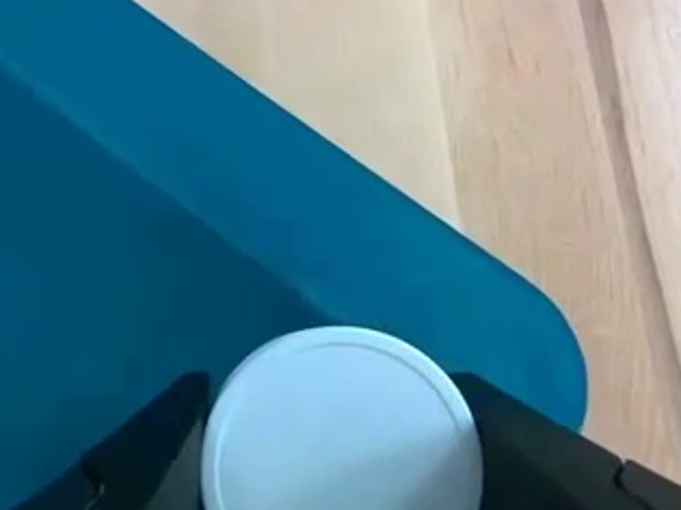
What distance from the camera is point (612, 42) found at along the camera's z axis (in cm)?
21.1

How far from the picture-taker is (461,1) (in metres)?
0.21

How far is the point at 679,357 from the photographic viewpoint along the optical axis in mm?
187

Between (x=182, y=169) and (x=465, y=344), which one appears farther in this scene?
(x=182, y=169)

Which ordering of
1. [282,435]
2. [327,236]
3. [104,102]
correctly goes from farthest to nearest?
[104,102]
[327,236]
[282,435]

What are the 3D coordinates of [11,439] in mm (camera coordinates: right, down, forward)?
(-79, 44, 161)

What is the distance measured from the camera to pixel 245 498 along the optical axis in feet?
0.28

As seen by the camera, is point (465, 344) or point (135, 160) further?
point (135, 160)

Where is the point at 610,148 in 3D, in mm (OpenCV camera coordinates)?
(73, -29, 202)

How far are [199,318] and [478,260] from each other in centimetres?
8.3

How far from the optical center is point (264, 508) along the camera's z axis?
84mm

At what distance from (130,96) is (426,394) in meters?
0.10

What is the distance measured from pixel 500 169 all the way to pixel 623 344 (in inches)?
2.18

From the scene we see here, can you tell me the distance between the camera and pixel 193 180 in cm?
17.6

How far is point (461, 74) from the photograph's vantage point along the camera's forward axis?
0.20 meters

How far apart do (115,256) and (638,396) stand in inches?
5.41

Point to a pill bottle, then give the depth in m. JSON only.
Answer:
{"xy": [342, 474], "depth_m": 0.085}

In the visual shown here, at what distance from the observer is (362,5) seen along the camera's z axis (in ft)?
0.68
